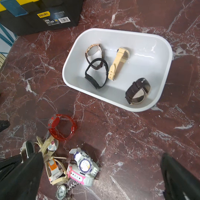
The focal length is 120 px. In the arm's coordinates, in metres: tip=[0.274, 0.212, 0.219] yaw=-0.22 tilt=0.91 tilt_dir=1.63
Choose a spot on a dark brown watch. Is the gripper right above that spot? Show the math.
Dark brown watch: at (137, 90)
Spot straight below the gripper: (130, 149)
Gap right in the picture ≈ 0.030 m
Gap up in the picture ≈ 0.105 m
Picture right, in the arm's axes = (cos(yaw), sin(yaw)) = (cos(-0.22), sin(-0.22)) = (0.976, -0.218)
Picture up, in the arm's axes = (-sin(yaw), cos(yaw)) = (0.218, 0.976)
Move = gap right × picture right + gap up × picture up = 0.030 × (0.976, -0.218) + 0.105 × (0.218, 0.976) = (0.052, 0.096) m
New position = tip + move = (0.274, 0.212) + (0.052, 0.096) = (0.326, 0.308) m
Length of the move = √(0.052² + 0.096²) = 0.109 m
Lined up (within 0.02 m)? 0.109 ≥ 0.02, so no
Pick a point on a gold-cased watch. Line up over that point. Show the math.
Gold-cased watch: at (94, 50)
Spot straight below the gripper: (130, 149)
Gap right in the picture ≈ -0.083 m
Gap up in the picture ≈ 0.252 m
Picture right, in the arm's axes = (cos(yaw), sin(yaw)) = (cos(-0.22), sin(-0.22)) = (0.976, -0.218)
Picture up, in the arm's axes = (-sin(yaw), cos(yaw)) = (0.218, 0.976)
Move = gap right × picture right + gap up × picture up = -0.083 × (0.976, -0.218) + 0.252 × (0.218, 0.976) = (-0.026, 0.264) m
New position = tip + move = (0.274, 0.212) + (-0.026, 0.264) = (0.248, 0.476) m
Length of the move = √((-0.026)² + 0.264²) = 0.265 m
Lined up before moving (within 0.02 m)? 0.265 ≥ 0.02, so no
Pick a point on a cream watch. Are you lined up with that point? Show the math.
Cream watch: at (119, 64)
Spot straight below the gripper: (130, 149)
Gap right in the picture ≈ -0.012 m
Gap up in the picture ≈ 0.194 m
Picture right, in the arm's axes = (cos(yaw), sin(yaw)) = (cos(-0.22), sin(-0.22)) = (0.976, -0.218)
Picture up, in the arm's axes = (-sin(yaw), cos(yaw)) = (0.218, 0.976)
Move = gap right × picture right + gap up × picture up = -0.012 × (0.976, -0.218) + 0.194 × (0.218, 0.976) = (0.031, 0.192) m
New position = tip + move = (0.274, 0.212) + (0.031, 0.192) = (0.305, 0.404) m
Length of the move = √(0.031² + 0.192²) = 0.194 m
Lined up (within 0.02 m)? 0.194 ≥ 0.02, so no
